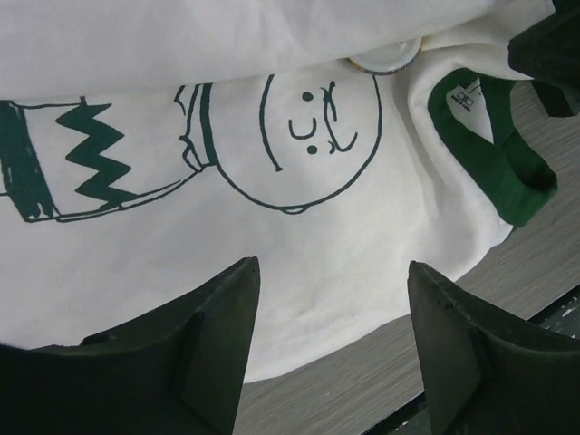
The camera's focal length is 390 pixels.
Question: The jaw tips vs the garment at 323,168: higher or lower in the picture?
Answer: Lower

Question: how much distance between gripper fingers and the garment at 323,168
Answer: About 6.9cm

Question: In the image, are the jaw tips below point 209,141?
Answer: Yes

